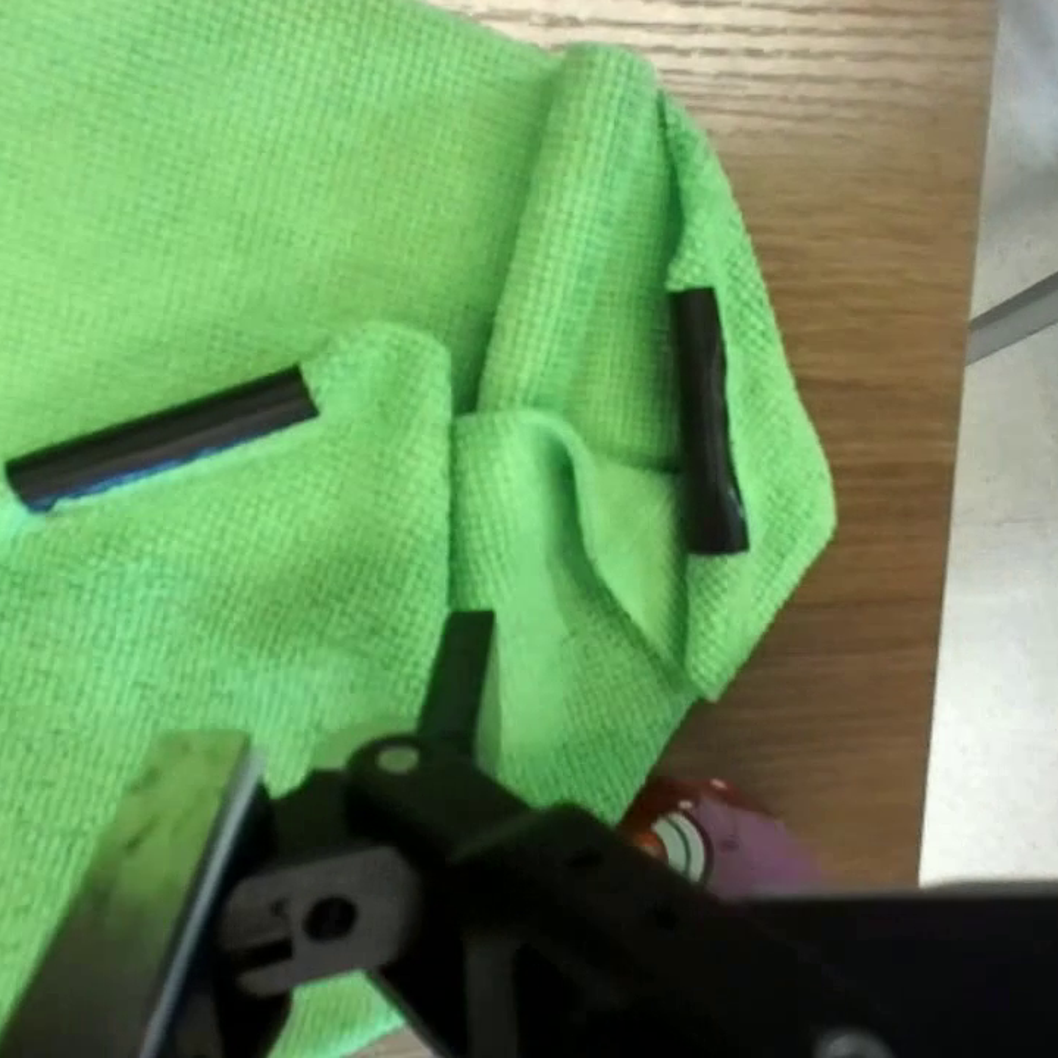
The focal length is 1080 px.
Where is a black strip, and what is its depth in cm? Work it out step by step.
Location: (90, 465)
Edges: (14, 490), (307, 392)
Size in pixels = √((307 − 14)² + (490 − 392)²) = 309 px
True size ≈ 5.1 cm
Distance from the camera = focal length × true size / size in pixels = 1080 × 5.1 / 309 = 17.8 cm
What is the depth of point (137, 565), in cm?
19.1
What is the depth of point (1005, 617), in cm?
109.0
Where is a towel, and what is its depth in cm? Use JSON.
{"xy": [58, 210], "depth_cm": 18.1}
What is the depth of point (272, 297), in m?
0.193
